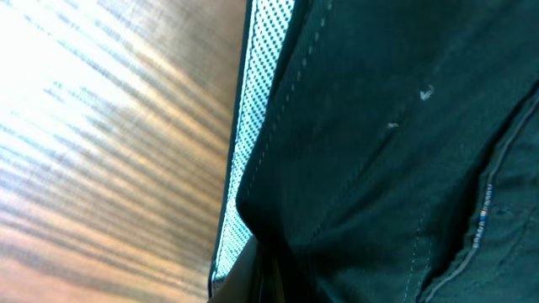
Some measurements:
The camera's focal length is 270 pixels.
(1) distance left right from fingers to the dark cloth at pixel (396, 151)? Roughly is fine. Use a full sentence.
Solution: The lateral move that lines the hand up with the dark cloth is 6 cm right.
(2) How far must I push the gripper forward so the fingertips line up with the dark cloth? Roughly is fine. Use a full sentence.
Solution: Projected onto the approach axis, the distance from the fingertips to the dark cloth comes to 4 cm.
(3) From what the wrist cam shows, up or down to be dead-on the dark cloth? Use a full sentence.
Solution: For the jaws to point directly at the dark cloth, the camera frame direction is up.
